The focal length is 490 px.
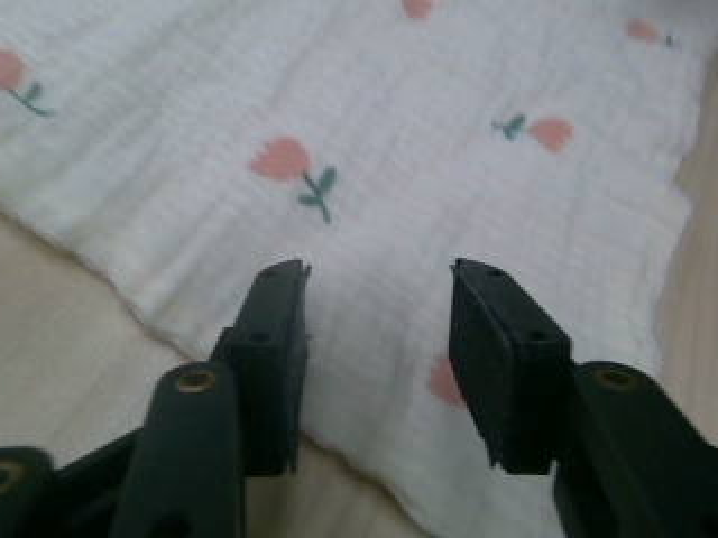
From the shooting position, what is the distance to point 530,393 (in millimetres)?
74

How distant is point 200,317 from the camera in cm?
11.8

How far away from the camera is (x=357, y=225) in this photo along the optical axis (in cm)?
14.2

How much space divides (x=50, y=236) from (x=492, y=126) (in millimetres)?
142

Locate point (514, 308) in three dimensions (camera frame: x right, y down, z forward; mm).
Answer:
(26, 7, 83)

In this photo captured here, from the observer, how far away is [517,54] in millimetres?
195

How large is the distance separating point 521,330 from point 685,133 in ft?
0.580

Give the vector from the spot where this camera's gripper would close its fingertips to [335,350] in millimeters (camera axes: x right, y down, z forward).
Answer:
(-9, 13, 10)

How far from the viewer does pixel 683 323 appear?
0.518 ft

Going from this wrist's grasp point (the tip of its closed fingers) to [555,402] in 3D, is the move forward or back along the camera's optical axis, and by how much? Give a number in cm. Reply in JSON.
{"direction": "back", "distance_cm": 3.9}

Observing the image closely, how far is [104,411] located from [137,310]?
2.4cm

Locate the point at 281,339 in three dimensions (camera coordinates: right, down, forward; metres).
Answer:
(-0.012, 0.011, 0.072)

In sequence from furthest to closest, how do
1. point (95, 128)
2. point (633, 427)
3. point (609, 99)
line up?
point (609, 99) > point (95, 128) > point (633, 427)

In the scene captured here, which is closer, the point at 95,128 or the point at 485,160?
the point at 95,128

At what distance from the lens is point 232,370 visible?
2.76 inches

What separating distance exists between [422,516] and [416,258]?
67 millimetres

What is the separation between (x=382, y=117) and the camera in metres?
0.162

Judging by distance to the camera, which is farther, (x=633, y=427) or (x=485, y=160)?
(x=485, y=160)

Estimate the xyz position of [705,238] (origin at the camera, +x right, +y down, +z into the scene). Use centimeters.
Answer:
(12.2, -1.1, 17.8)

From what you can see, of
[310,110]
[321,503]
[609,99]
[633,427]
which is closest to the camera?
[633,427]

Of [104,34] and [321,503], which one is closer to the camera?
[321,503]

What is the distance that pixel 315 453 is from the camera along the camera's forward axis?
0.367 ft

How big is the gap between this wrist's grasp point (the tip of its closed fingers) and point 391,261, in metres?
0.028

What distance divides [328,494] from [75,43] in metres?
0.147

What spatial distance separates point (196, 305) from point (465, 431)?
7.4 centimetres

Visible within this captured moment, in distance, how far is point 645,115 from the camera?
0.201m

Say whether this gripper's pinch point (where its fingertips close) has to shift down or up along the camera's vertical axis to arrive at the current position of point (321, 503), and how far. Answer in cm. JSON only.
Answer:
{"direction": "down", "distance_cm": 4.5}
